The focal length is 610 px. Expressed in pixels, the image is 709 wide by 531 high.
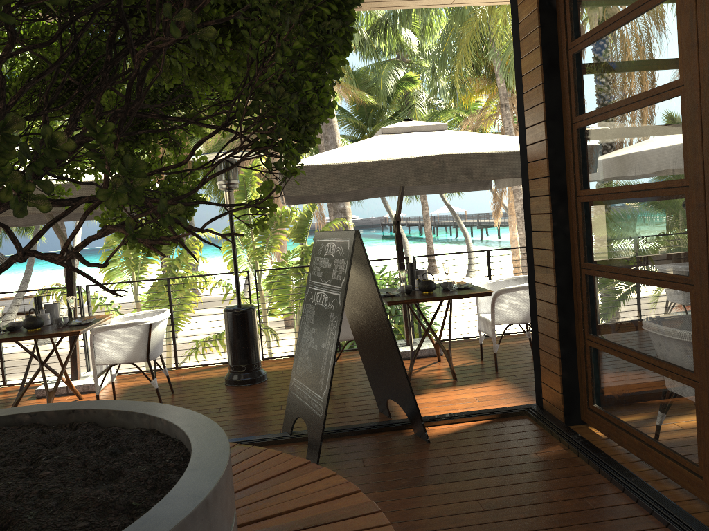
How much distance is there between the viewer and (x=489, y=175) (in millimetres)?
4489

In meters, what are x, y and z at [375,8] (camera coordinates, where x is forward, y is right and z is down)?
(4.48, 0.15, -1.79)

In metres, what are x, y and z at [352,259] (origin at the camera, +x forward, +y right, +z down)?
(3.68, -0.01, 0.04)

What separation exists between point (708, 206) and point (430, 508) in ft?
6.25

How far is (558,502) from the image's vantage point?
3.00 metres

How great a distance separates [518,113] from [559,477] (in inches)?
94.6

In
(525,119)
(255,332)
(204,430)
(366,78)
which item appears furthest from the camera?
(366,78)

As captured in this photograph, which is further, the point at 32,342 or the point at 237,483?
the point at 32,342

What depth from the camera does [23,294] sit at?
90.7 ft

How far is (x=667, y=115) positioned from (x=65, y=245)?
8.94ft

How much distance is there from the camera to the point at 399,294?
18.0 feet

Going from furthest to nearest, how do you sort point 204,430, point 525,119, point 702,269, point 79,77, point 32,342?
1. point 32,342
2. point 525,119
3. point 702,269
4. point 79,77
5. point 204,430

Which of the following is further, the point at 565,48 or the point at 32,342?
the point at 32,342

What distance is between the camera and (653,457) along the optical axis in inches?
126

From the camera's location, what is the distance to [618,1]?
3207mm

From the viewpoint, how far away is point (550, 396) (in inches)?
164

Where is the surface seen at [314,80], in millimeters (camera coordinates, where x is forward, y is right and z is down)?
(1255, -81, -355)

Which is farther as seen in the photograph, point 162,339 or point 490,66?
point 490,66

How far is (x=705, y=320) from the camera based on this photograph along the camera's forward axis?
8.90ft

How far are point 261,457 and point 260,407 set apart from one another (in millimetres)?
2519

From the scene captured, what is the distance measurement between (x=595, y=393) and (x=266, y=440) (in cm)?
215

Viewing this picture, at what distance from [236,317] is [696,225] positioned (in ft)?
13.1

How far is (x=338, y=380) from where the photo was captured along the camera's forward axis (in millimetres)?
5599
